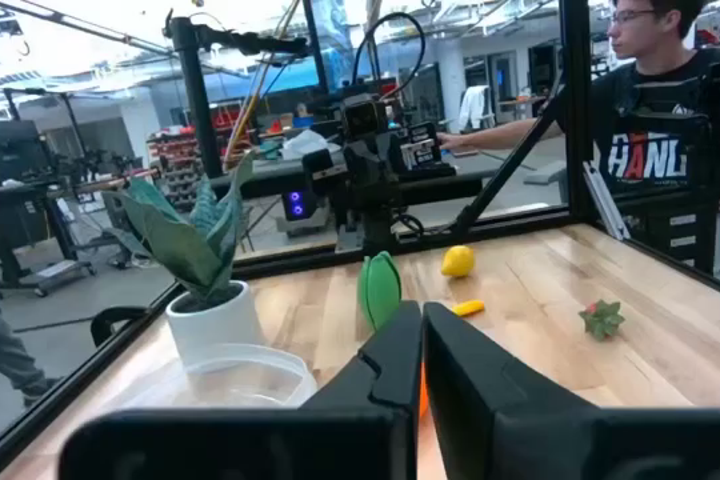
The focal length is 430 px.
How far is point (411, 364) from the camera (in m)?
0.07
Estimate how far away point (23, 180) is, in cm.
314.9
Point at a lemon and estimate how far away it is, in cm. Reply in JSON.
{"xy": [459, 260], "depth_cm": 58.5}
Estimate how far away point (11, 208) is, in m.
3.15
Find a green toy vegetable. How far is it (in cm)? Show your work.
Pixel: (604, 319)
Edge pixels: (597, 303), (611, 336)
Size in the image = sqrt((611 - 597)^2 + (336 - 303)^2) = 36 px
Real size ≈ 3.4 cm
Depth = focal length * real size / size in the image = 430 * 3.4 / 36 = 40.6 cm
